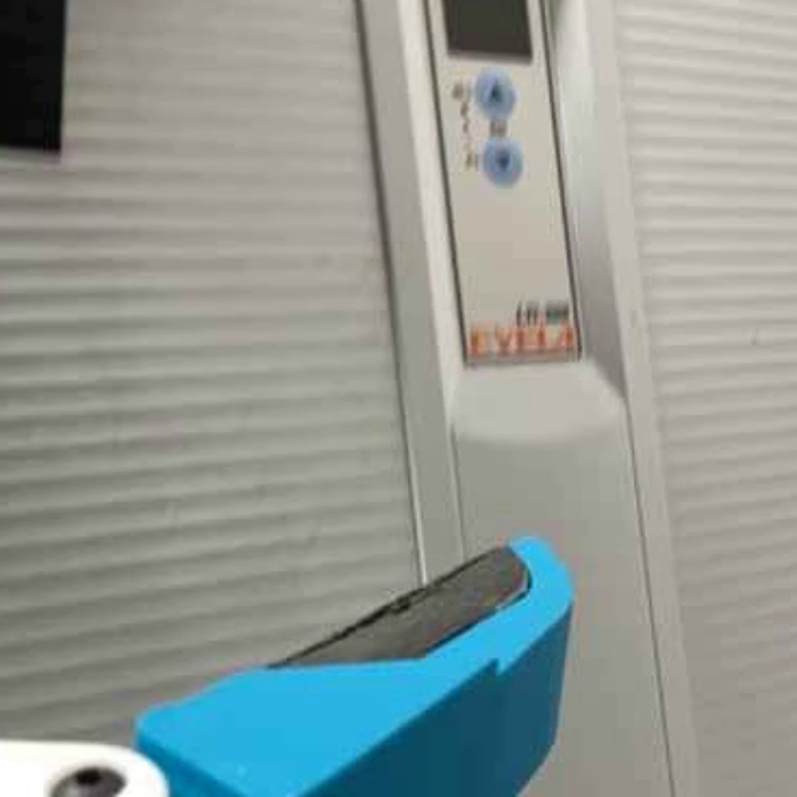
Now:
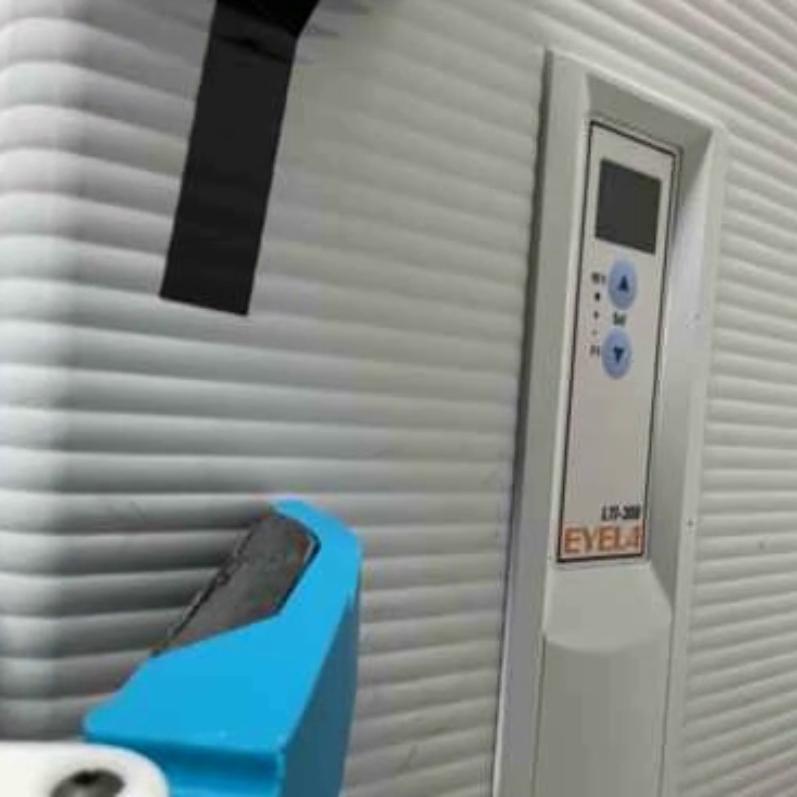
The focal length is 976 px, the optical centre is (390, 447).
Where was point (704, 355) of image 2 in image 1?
[619, 154]
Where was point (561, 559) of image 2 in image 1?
[469, 361]
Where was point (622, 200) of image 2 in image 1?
[476, 18]
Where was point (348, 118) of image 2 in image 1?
out of view
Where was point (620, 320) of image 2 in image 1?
[498, 130]
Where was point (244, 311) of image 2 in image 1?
[57, 154]
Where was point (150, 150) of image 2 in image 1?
out of view
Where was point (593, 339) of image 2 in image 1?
[468, 151]
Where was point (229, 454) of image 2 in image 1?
[68, 279]
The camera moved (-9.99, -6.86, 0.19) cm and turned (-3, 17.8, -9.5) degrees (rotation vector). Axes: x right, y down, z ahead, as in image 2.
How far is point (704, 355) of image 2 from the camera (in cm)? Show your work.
In image 1: (619, 154)
Lens distortion: small
Corrected for the turn = (619, 154) rotated by (3, -17.8, 9.5) degrees = (363, 124)
Shift in x = 363 - 704 = -341 px
Pixels from centre = 363 - 390 = -27 px
Depth = (focal length · move right - pixels from centre · move ahead) / shift = (976 · (-9.99) - (-27) · 0.19) / (-341) = (-9750.24 - (-5.13)) / (-341) = -9745.11 / (-341) = 28.6 cm
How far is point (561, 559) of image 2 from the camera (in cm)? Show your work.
In image 1: (469, 361)
Lens distortion: small
Corrected for the turn = (469, 361) rotated by (3, -17.8, 9.5) degrees = (181, 296)
Shift in x = 181 - 561 = -380 px
Pixels from centre = 181 - 390 = -209 px
Depth = (focal length · move right - pixels from centre · move ahead) / shift = (976 · (-9.99) - (-209) · 0.19) / (-380) = (-9750.24 - (-39.71)) / (-380) = -9710.53 / (-380) = 25.6 cm
